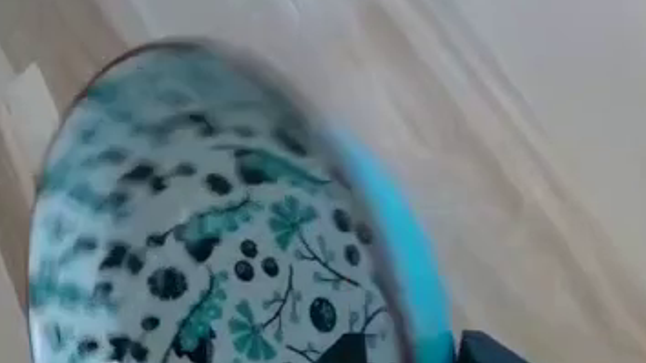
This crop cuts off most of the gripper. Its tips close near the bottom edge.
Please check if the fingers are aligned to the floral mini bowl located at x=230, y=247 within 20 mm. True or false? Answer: False
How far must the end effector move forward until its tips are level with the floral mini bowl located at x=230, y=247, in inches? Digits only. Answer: 1.4
